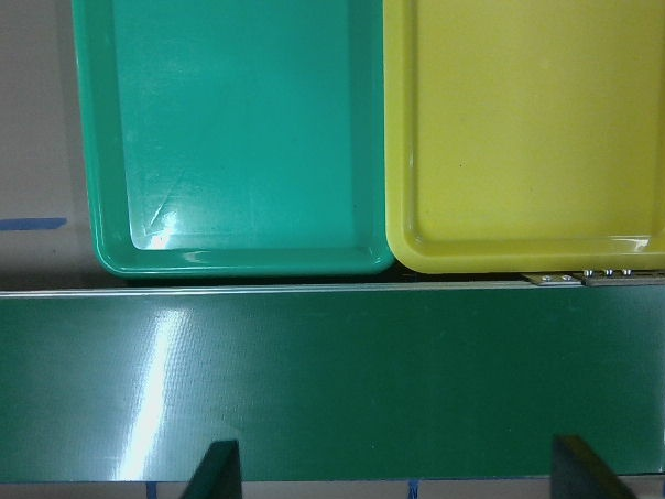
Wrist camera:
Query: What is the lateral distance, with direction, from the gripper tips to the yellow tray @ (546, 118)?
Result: 14.5 cm right.
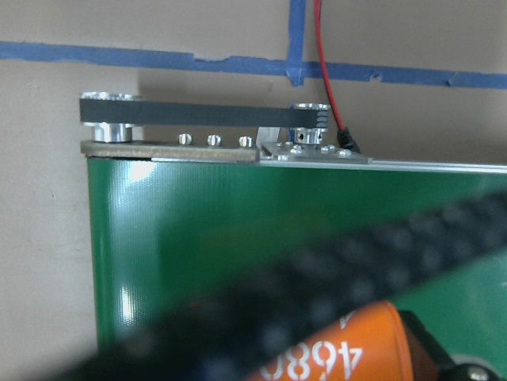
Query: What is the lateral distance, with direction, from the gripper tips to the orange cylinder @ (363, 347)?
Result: 2.7 cm right.
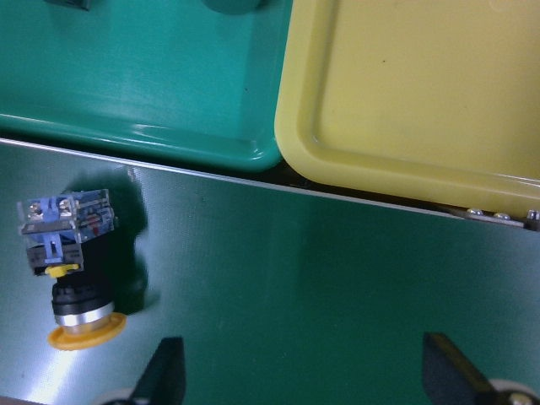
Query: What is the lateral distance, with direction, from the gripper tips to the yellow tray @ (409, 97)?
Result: 8.0 cm right.
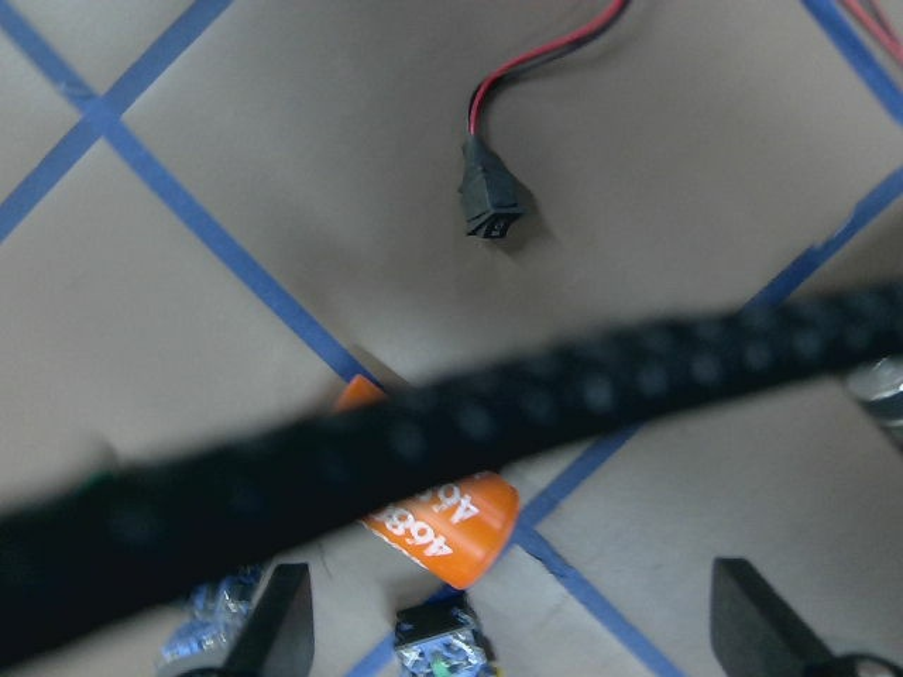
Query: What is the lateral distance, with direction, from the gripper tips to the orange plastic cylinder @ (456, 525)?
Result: 1.3 cm left.
